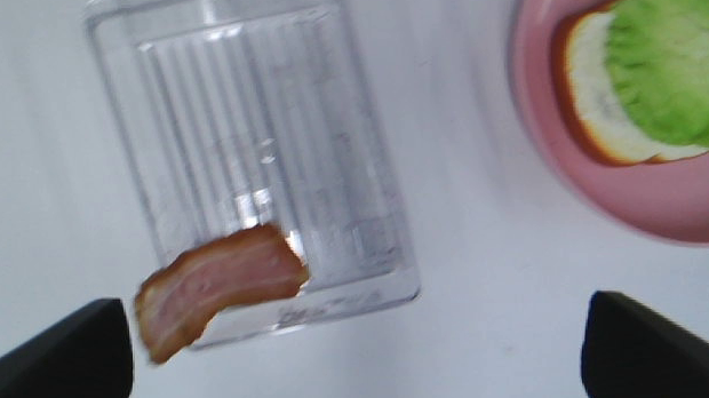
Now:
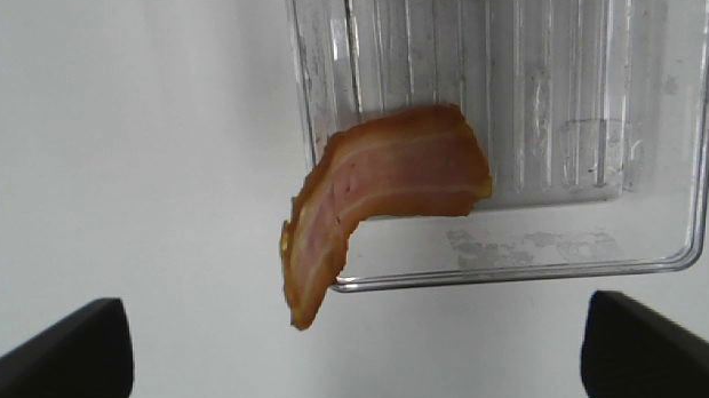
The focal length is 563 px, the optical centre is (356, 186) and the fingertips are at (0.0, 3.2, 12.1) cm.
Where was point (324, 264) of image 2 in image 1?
[178, 330]
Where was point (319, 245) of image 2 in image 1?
[172, 317]
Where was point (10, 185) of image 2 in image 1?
out of view
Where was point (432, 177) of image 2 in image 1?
[266, 273]
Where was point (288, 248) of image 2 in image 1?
[139, 311]
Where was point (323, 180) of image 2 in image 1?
[171, 275]
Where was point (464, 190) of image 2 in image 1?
[289, 279]
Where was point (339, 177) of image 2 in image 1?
[192, 279]
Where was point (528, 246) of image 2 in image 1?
[327, 306]
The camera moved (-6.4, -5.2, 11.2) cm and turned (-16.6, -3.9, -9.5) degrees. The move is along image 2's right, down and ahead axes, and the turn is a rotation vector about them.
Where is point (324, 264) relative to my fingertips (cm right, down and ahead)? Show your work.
Match in image 1: (178, 330)
Lens distortion: small
Corrected for the turn = (178, 330) rotated by (16.6, 3.9, 9.5) degrees = (216, 137)
Shift in y = 137 - 264 = -127 px
Pixels from centre = 137 - 186 = -49 px
Depth = (focal length * move down - pixels from centre * move ahead) / shift = (563 * (-5.2) - (-49) * 11.2) / (-127) = (-2927.6 - (-548.8)) / (-127) = -2378.8 / (-127) = 18.7 cm
Right of the camera = (x - centre x) * depth / focal length = (324 - 356) * 18.7 / 563 = -1.1 cm
Down from the camera = (y - centre y) * depth / focal length = (264 - 186) * 18.7 / 563 = 2.6 cm
From the fingertips = (right, down, depth) - fingertips = (-1.1, 2.6, 18.7) - (0.0, 3.2, 12.1) = (-1.1, -0.6, 6.6) cm
If I closed now, would that point be between the fingertips? no
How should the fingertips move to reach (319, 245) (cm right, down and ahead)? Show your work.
Match in image 1: (172, 317)
Lens distortion: small
Corrected for the turn = (172, 317) rotated by (16.6, 3.9, 9.5) degrees = (211, 124)
Shift in y = 124 - 245 = -121 px
Pixels from centre = 124 - 186 = -62 px
Depth = (focal length * move down - pixels from centre * move ahead) / shift = (563 * (-5.2) - (-62) * 11.2) / (-121) = (-2927.6 - (-694.4)) / (-121) = -2233.2 / (-121) = 18.5 cm
Right of the camera = (x - centre x) * depth / focal length = (319 - 356) * 18.5 / 563 = -1.2 cm
Down from the camera = (y - centre y) * depth / focal length = (245 - 186) * 18.5 / 563 = 1.9 cm
From the fingertips = (right, down, depth) - fingertips = (-1.2, 1.9, 18.5) - (0.0, 3.2, 12.1) = (-1.2, -1.3, 6.4) cm
If I closed now, would that point be between the fingertips? no
